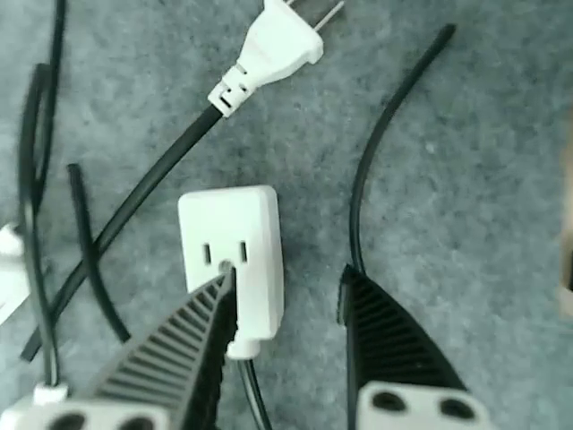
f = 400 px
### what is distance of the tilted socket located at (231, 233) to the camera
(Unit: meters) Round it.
~0.13m

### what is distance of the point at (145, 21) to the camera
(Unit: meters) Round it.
~0.15m

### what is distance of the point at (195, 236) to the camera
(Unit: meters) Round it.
~0.13m

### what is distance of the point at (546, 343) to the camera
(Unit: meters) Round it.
~0.13m

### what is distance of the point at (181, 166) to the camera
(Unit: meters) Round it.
~0.15m

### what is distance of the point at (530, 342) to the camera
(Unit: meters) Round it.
~0.13m

